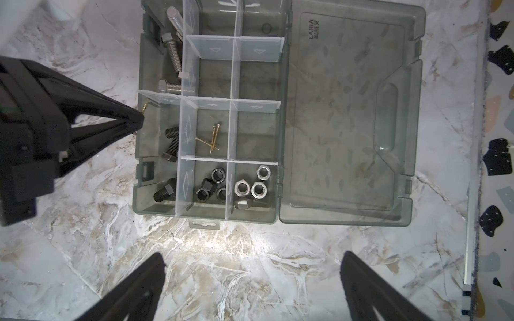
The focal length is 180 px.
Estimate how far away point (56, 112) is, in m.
0.099
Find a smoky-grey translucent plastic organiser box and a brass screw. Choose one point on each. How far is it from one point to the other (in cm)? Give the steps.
Smoky-grey translucent plastic organiser box: at (304, 74), depth ≈ 28.0 cm
Brass screw: at (213, 146), depth ≈ 28.5 cm
Difference across the image ≈ 17.6 cm
Depth difference = 28.5 - 28.0 = 0.5 cm
Total distance = √(difference across the image² + depth difference²) = √(17.6² + 0.5²) = 17.6 cm
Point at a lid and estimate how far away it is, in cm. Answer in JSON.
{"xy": [354, 86], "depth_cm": 27.7}
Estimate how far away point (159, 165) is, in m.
0.289
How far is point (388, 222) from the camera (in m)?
0.280
